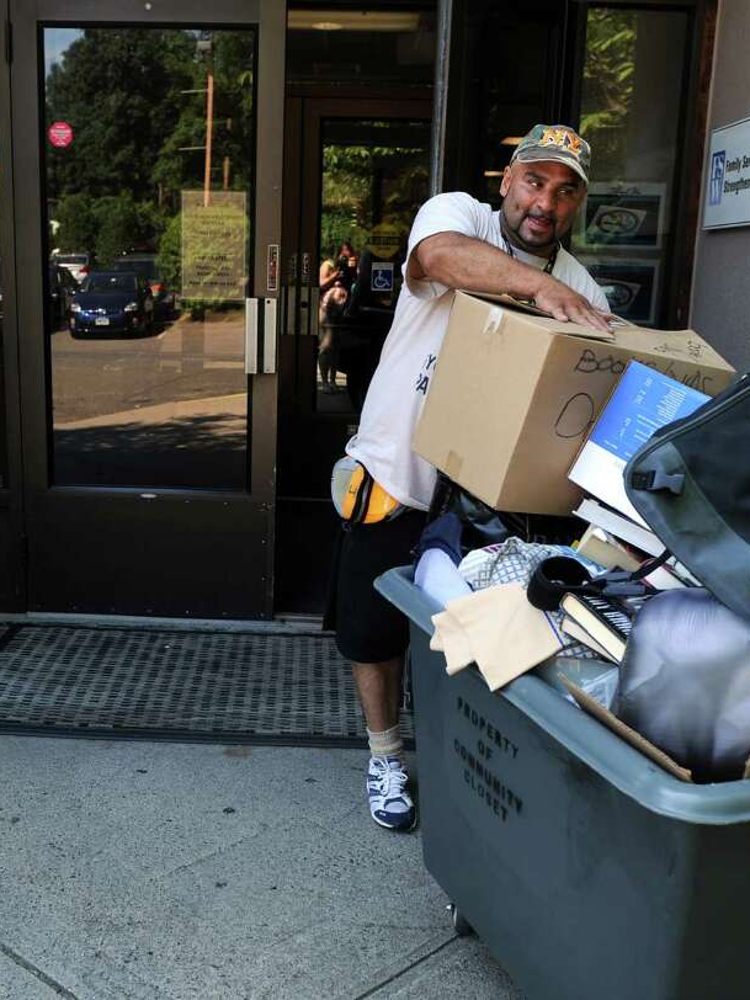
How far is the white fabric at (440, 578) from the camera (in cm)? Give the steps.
Opposite edges: (424, 551), (454, 602)
True size ≈ 12.4 cm
Apparent size = sqrt((454 - 424)^2 + (602 - 551)^2) = 59 px
Focal length ≈ 1090 px
Distance from the camera = focal length * true size / apparent size = 1090 * 12.4 / 59 = 229.1 cm
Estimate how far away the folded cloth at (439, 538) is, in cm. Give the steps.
Opposite edges: (453, 513), (453, 562)
True size ≈ 11.1 cm
Apparent size = 562 - 513 = 49 px
Distance from the camera = focal length * true size / apparent size = 1090 * 11.1 / 49 = 246.9 cm
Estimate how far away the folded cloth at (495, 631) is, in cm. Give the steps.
Opposite edges: (446, 670), (542, 611)
True size ≈ 19.9 cm
Apparent size = sqrt((542 - 446)^2 + (670 - 611)^2) = 113 px
Distance from the camera = focal length * true size / apparent size = 1090 * 19.9 / 113 = 192.0 cm
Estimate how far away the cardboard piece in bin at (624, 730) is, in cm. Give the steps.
Opposite edges: (565, 685), (690, 782)
True size ≈ 23.6 cm
Apparent size = sqrt((690 - 565)^2 + (782 - 685)^2) = 158 px
Distance from the camera = focal length * true size / apparent size = 1090 * 23.6 / 158 = 162.8 cm
